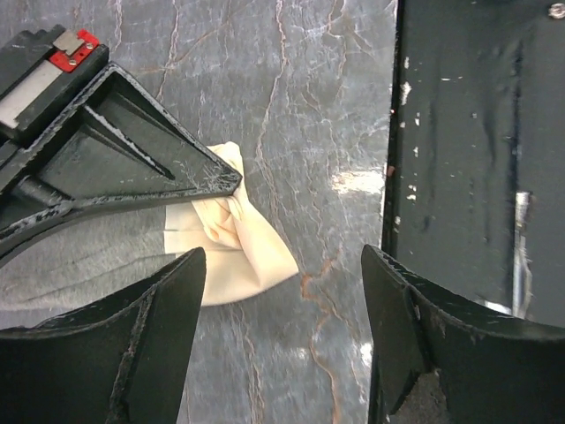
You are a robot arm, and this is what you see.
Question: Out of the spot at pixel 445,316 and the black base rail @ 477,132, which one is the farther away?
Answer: The black base rail @ 477,132

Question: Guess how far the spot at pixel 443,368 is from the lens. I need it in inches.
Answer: About 2.9 in

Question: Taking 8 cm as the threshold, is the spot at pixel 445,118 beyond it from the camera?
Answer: Yes

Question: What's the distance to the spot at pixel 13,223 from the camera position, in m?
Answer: About 0.126 m

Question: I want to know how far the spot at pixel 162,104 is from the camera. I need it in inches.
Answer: About 8.5 in

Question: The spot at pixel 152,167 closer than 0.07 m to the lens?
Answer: No

